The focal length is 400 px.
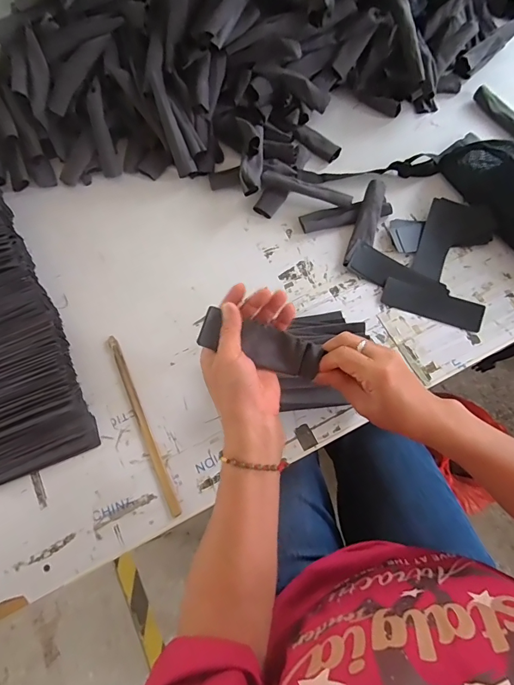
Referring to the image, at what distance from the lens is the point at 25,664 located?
1.110 metres

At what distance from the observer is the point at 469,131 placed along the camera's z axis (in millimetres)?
730

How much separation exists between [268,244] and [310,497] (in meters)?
0.399

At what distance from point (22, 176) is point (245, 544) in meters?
0.697

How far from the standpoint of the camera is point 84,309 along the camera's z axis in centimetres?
62.1

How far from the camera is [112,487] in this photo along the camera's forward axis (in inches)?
20.86

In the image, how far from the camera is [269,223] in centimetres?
66.9

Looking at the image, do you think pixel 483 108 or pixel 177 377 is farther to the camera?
pixel 483 108

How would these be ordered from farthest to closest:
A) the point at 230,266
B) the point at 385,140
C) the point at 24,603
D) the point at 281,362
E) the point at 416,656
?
the point at 385,140, the point at 230,266, the point at 24,603, the point at 281,362, the point at 416,656

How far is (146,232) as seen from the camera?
0.663m

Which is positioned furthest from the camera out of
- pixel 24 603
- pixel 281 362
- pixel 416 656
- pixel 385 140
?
pixel 385 140

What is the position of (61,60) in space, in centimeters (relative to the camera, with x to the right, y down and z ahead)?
(-32.3, -46.5, 65.8)

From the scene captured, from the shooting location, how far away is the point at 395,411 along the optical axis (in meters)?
0.369

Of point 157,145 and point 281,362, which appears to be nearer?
point 281,362

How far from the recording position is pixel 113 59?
648 mm

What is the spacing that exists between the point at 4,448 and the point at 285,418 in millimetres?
378

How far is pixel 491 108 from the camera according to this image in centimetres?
73.3

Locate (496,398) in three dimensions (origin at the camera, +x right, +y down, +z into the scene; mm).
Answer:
(795, 185, 1322)

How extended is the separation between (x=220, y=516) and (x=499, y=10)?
43.56 inches

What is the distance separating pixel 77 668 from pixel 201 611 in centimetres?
112.1

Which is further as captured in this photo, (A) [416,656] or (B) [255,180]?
(B) [255,180]

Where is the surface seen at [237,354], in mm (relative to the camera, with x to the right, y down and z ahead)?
(-18, 12, 378)

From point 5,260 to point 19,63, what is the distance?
1.133 feet
